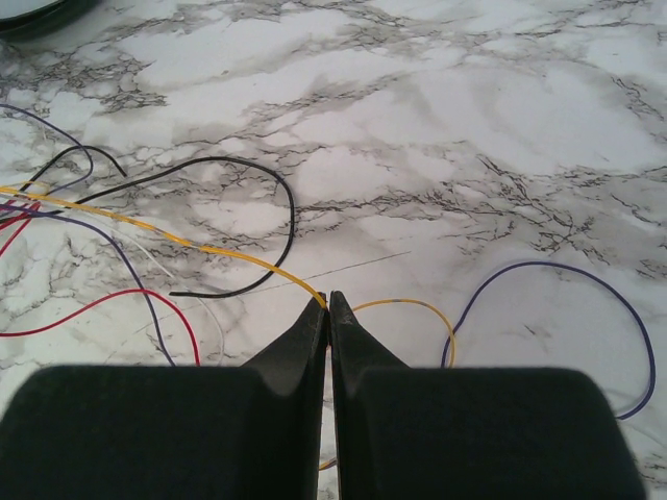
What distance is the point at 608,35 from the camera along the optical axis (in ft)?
0.924

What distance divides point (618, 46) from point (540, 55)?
0.050 meters

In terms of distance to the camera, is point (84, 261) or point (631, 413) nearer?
point (631, 413)

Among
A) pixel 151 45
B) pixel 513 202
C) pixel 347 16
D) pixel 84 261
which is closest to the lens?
pixel 513 202

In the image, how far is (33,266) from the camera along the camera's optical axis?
1.014ft

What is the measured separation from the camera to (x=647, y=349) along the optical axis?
0.208 metres

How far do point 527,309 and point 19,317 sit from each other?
0.344 m

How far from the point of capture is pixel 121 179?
0.323 m

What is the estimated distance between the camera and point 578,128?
260mm

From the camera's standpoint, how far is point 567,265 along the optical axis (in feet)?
0.759

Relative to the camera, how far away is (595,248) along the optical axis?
0.231 meters

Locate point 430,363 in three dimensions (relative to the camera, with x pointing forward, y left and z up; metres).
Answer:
(0.227, -0.053, -0.062)

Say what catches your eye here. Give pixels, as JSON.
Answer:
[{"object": "yellow strand", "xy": [207, 250]}, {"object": "dish", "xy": [31, 16]}]

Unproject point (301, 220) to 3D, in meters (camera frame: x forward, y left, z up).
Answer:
(0.276, 0.023, 0.021)

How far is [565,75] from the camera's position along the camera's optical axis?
0.908 feet

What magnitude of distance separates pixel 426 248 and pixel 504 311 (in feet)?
0.189

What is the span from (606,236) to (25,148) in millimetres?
457

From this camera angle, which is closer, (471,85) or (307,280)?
(307,280)
